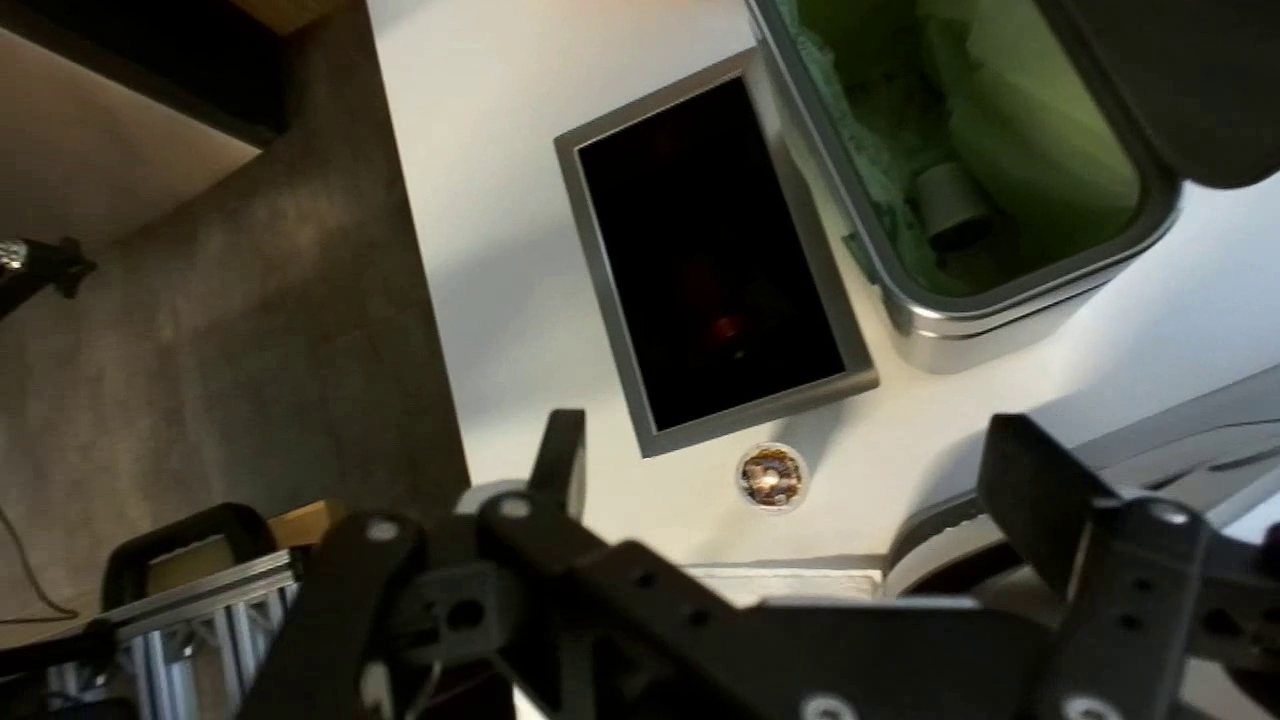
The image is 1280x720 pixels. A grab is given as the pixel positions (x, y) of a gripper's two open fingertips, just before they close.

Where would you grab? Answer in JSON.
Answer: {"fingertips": [[774, 431], [784, 525]]}

